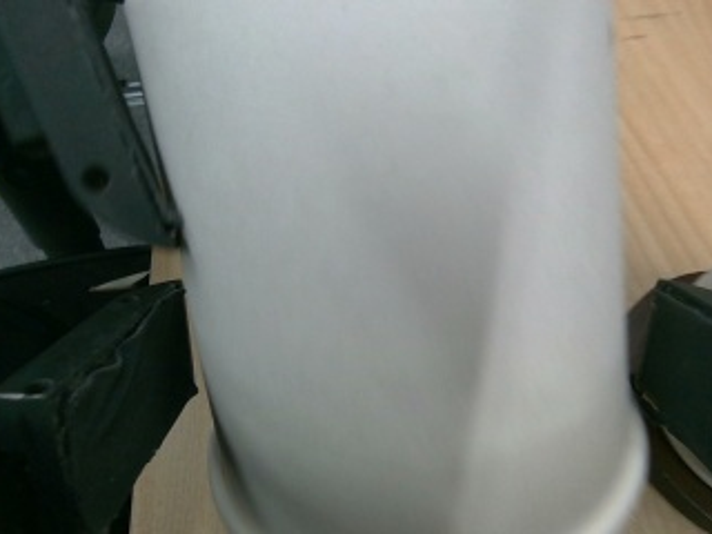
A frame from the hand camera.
**If you measured straight from the point at (648,56) to the point at (190,430) with a ruler, what would you get?**
326 mm

**If you measured straight from the point at (650,281) to the point at (624,212) with a ruler, what would you get?**
38 mm

**If you measured straight from the point at (657,192) to the point at (56,225) with a ruler, what would you get?**
471 mm

**Range to the point at (624,212)?**
230 mm

